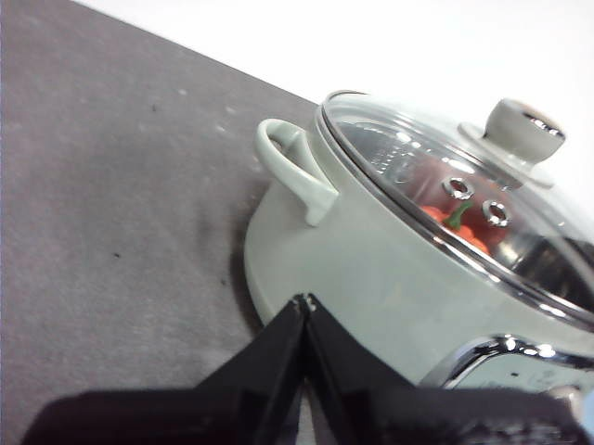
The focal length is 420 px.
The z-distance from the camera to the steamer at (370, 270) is 207 mm.
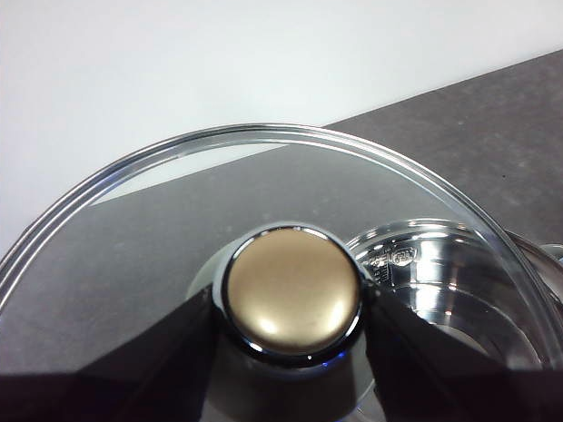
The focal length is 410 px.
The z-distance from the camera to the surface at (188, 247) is 675 mm.
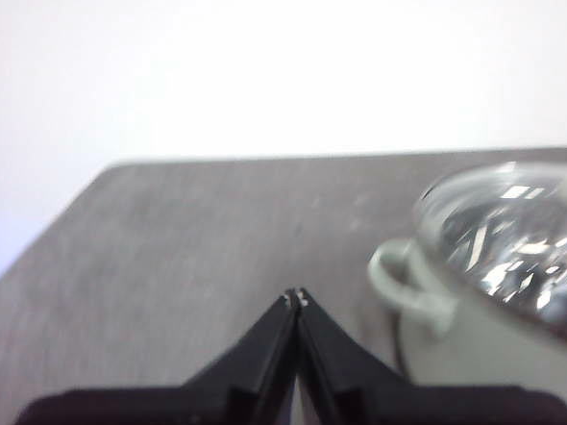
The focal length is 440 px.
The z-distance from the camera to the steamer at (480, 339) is 240 mm.
